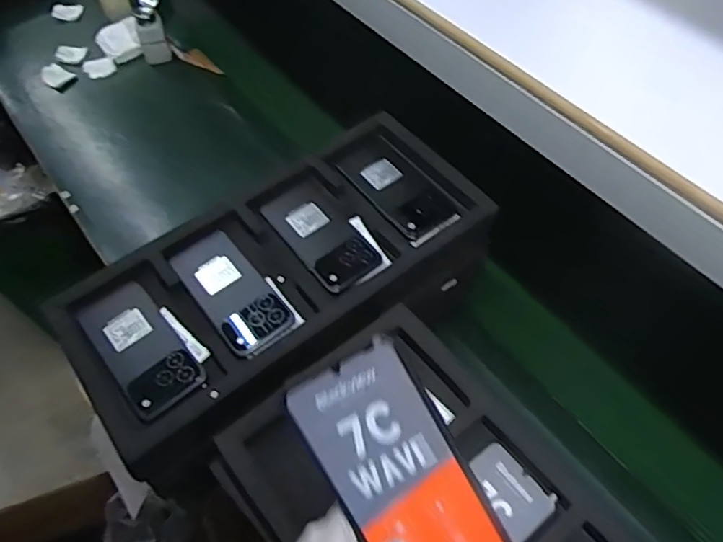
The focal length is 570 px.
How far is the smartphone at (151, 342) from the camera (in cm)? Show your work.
Edges: (113, 291), (184, 397)
Actual size parallel to the image plane ≈ 13.5 cm
Size in the image = √((184 - 113)² + (397 - 291)²) = 128 px
Depth = focal length × actual size / size in the image = 570 × 13.5 / 128 = 60.1 cm
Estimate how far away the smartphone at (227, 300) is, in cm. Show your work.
Edges: (197, 241), (273, 342)
Actual size parallel to the image plane ≈ 14.2 cm
Size in the image = √((273 - 197)² + (342 - 241)²) = 126 px
Depth = focal length × actual size / size in the image = 570 × 14.2 / 126 = 64.2 cm
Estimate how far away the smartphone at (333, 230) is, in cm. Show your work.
Edges: (288, 190), (365, 280)
Actual size parallel to the image plane ≈ 14.1 cm
Size in the image = √((365 - 288)² + (280 - 190)²) = 118 px
Depth = focal length × actual size / size in the image = 570 × 14.1 / 118 = 68.1 cm
